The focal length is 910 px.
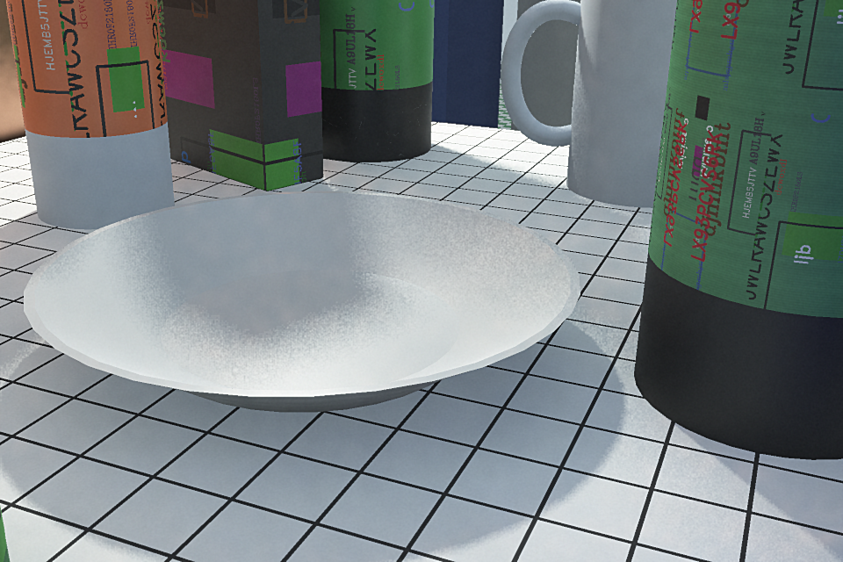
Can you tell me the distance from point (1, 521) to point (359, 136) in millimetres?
355

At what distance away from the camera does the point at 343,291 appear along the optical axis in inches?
12.71

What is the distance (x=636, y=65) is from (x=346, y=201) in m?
0.152

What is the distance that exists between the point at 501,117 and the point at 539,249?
12.874ft

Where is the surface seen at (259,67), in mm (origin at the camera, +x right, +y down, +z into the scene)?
(-76, -100, 428)

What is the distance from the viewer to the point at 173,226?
338mm

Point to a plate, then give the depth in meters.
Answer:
(302, 297), 0.318 meters

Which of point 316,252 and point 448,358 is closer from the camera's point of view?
point 448,358

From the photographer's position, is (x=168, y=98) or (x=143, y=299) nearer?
(x=143, y=299)

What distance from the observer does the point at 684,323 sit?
24.1cm

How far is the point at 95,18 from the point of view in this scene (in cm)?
36.3

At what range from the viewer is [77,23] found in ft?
1.187

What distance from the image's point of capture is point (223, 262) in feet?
1.102

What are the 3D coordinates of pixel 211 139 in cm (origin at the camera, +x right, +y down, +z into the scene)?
(-10.9, -7.3, 47.2)

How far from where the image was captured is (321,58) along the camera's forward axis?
1.615ft

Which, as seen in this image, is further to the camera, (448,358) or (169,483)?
(448,358)

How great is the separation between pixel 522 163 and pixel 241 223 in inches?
8.15

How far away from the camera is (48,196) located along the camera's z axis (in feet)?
1.286
